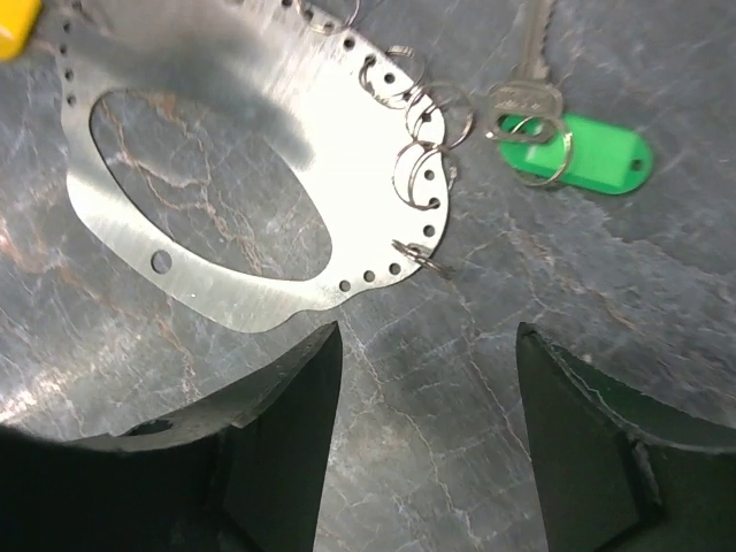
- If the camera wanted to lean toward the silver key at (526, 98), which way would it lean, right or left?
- Right.
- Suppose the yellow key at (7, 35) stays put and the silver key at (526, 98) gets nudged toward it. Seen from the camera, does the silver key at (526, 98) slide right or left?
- Left.
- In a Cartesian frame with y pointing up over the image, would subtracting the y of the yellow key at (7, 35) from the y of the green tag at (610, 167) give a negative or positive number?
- Negative.
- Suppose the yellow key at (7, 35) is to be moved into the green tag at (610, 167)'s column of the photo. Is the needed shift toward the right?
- Yes.
